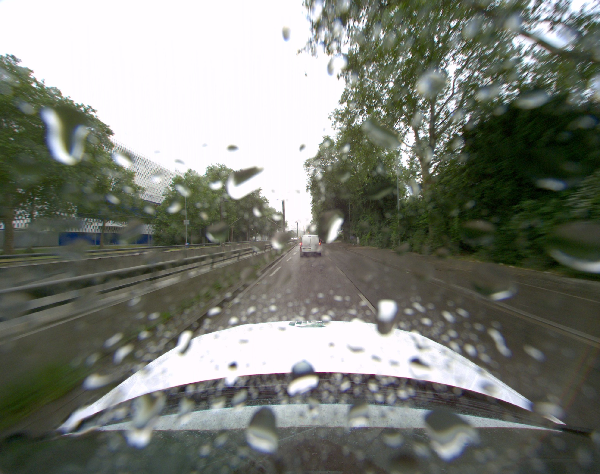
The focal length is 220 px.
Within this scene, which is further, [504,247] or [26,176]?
[26,176]

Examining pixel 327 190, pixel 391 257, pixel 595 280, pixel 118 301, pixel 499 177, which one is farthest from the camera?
pixel 327 190

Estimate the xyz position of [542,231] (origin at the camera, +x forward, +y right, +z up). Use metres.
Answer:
(7.45, 7.89, 0.15)

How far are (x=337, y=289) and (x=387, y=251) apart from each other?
1612 centimetres

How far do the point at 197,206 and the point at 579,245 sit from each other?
48.7m

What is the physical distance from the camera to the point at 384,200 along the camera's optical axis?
29.0 m

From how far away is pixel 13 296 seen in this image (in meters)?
7.83

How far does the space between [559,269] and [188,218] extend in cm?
4855

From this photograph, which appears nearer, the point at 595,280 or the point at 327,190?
the point at 595,280

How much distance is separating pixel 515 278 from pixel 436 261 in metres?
4.73

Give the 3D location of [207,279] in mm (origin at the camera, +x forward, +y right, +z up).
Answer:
(5492, -2358, -1068)

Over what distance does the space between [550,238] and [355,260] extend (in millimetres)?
9188

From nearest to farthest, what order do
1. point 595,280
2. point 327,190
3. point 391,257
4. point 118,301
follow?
point 118,301, point 595,280, point 391,257, point 327,190

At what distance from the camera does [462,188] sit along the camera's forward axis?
11.9 metres

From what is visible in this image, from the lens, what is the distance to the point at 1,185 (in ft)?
68.0

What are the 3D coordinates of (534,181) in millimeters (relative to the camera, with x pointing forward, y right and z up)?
(9382, 9611, 2249)

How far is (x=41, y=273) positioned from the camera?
8660mm

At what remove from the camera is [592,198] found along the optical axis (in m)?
6.09

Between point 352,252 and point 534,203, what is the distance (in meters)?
15.2

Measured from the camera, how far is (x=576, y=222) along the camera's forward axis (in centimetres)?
728

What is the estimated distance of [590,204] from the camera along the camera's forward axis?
7.00m

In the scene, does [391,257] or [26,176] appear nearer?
[391,257]

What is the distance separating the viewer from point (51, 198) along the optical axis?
29.5 metres
